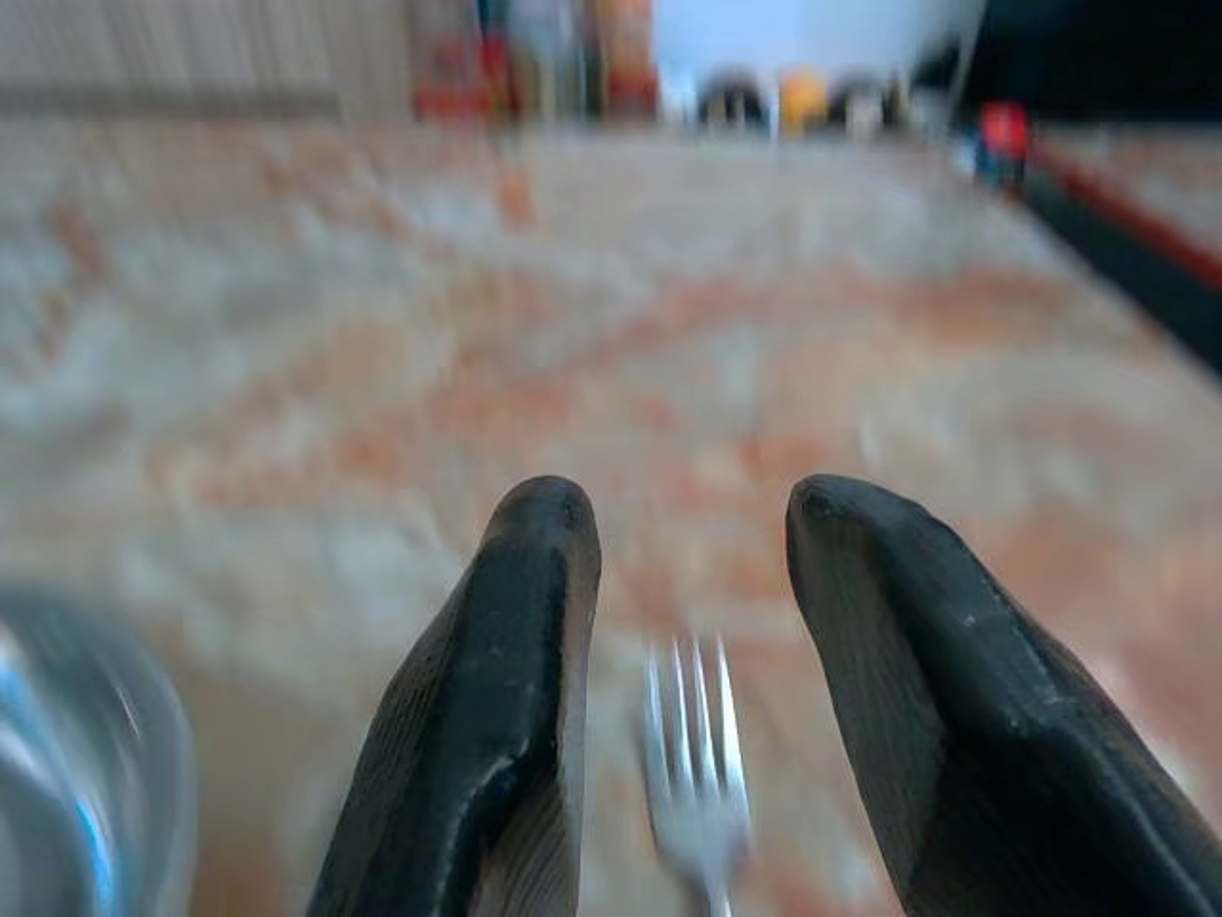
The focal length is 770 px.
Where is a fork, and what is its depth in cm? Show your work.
Position in the image: (697, 772)
Endpoints: (646, 786), (743, 772)
Apparent size = √((743 - 646)² + (786 - 772)²) = 98 px
True size ≈ 2.3 cm
Depth = focal length × true size / apparent size = 770 × 2.3 / 98 = 18.1 cm
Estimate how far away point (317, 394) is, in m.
0.324
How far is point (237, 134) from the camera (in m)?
0.761
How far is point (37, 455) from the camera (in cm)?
28.7
